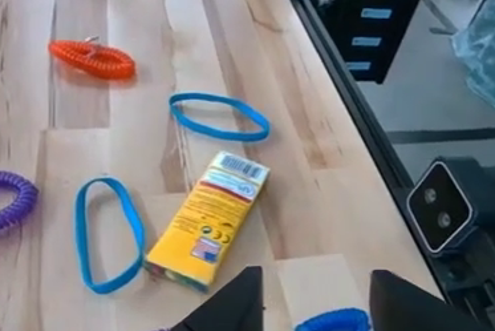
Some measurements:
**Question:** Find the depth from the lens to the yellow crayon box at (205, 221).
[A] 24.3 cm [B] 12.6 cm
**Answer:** A

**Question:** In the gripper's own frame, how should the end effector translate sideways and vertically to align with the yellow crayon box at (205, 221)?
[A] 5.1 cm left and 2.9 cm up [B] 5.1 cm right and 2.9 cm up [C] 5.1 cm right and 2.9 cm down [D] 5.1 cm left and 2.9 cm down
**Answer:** D

